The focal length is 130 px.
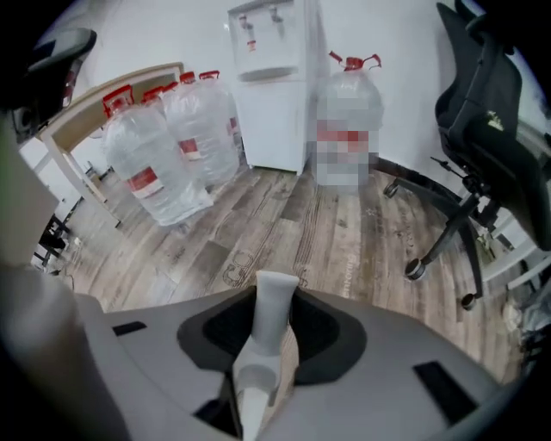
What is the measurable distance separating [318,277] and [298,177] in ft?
1.482

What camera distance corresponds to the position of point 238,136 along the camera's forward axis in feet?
2.322

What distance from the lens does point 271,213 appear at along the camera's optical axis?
1.541 feet

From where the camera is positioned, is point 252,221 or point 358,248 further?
point 252,221

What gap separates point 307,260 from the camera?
0.358 m

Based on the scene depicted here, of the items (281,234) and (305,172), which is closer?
(281,234)

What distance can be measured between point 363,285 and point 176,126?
0.829 meters

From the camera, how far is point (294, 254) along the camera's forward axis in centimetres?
37.1

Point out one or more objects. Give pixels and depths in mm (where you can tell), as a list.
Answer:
- water dispenser (270, 83)
- pale grey handle (272, 313): 87 mm

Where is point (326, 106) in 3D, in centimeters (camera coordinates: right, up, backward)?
(18.6, 42.6, -36.2)

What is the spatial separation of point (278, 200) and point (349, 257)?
0.325m

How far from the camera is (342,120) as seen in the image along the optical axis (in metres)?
0.350

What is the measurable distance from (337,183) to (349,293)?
43.2 centimetres

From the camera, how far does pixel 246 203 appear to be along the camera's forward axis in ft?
1.662

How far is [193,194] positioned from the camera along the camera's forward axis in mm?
504

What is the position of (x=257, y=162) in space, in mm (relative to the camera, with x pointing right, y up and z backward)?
(-91, 312, -626)

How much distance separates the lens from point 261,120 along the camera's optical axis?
450 mm
